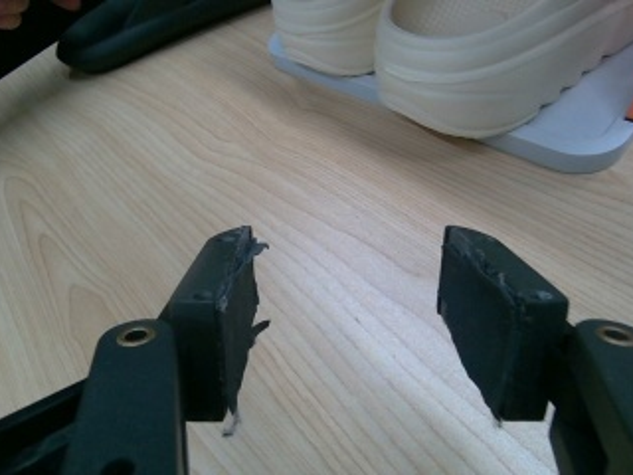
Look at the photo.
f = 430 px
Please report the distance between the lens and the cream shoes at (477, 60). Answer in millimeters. 182
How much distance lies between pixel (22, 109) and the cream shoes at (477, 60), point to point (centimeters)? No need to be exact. 39
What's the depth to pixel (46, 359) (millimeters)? 223
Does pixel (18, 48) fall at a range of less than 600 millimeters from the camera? Yes.
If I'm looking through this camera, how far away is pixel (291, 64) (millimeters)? 300
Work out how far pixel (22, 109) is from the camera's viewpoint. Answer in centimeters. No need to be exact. 38
